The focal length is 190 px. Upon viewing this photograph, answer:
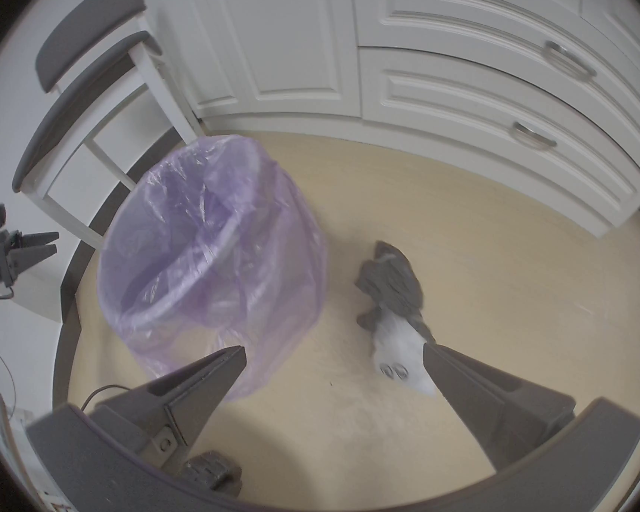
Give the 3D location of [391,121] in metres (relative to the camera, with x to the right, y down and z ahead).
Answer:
(0.171, -0.328, 0.397)

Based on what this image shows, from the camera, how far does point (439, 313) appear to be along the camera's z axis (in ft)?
0.938

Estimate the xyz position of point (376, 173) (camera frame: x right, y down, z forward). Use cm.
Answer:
(13.8, -20.5, 44.5)

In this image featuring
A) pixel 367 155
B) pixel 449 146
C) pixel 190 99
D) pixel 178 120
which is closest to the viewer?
pixel 178 120

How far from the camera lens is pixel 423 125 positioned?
36.1 centimetres

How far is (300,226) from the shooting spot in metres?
0.154

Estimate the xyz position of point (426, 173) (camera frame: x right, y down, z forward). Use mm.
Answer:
(262, -205, 418)

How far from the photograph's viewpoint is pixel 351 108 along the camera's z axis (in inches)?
16.33

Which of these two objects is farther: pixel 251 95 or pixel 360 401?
pixel 251 95

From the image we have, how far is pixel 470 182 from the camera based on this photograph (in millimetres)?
382

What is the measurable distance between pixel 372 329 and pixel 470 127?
1.506 ft

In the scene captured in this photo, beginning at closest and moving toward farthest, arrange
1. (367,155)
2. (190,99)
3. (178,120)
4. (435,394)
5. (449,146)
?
(435,394) < (178,120) < (449,146) < (367,155) < (190,99)

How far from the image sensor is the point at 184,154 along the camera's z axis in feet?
0.680

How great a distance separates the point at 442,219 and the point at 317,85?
447 mm

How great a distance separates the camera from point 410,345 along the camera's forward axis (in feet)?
0.703

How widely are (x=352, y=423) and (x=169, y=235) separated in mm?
369

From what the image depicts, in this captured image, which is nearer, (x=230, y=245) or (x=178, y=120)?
(x=230, y=245)

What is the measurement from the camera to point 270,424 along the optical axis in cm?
25.6

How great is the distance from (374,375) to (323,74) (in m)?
0.637

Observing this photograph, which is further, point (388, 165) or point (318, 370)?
point (388, 165)

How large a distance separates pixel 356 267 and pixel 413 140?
1.203 feet

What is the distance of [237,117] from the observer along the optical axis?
24.83 inches

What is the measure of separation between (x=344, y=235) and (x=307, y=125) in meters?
0.413
